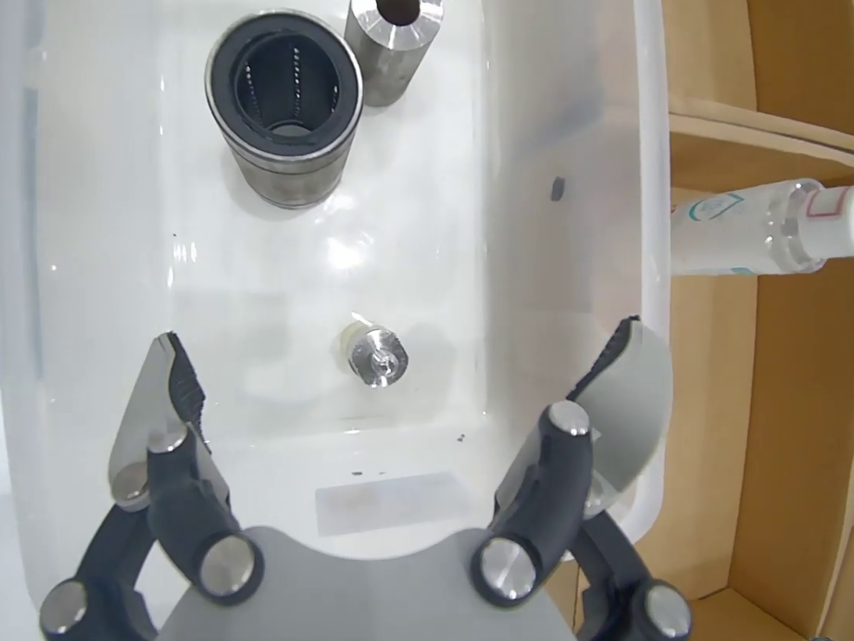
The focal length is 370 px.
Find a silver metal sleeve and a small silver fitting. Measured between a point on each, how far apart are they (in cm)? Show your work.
Silver metal sleeve: at (391, 30), depth ≈ 14.3 cm
Small silver fitting: at (373, 356), depth ≈ 15.9 cm
Difference in the image plane ≈ 13.1 cm
Depth difference = 15.9 − 14.3 = 1.6 cm
Distance = √(difference in the image plane² + depth difference²) = √(13.1² + 1.6²) = 13.2 cm
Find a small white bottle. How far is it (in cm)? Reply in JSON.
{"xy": [770, 224], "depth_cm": 13.7}
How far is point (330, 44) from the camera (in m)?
0.122
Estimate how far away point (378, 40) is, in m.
0.143
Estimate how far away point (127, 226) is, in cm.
17.1
